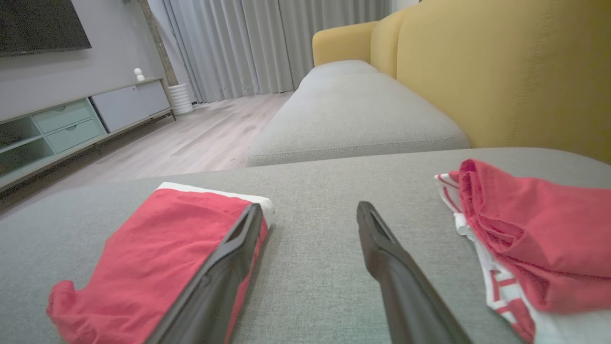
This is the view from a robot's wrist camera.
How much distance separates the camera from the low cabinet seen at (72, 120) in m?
1.706 metres.
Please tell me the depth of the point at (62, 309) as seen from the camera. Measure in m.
0.154 metres.
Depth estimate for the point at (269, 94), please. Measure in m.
3.458 metres.
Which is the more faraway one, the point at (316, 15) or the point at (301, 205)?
The point at (316, 15).
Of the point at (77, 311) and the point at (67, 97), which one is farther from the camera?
The point at (67, 97).
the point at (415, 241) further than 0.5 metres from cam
Nope.
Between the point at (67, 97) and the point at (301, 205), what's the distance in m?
2.794 metres.
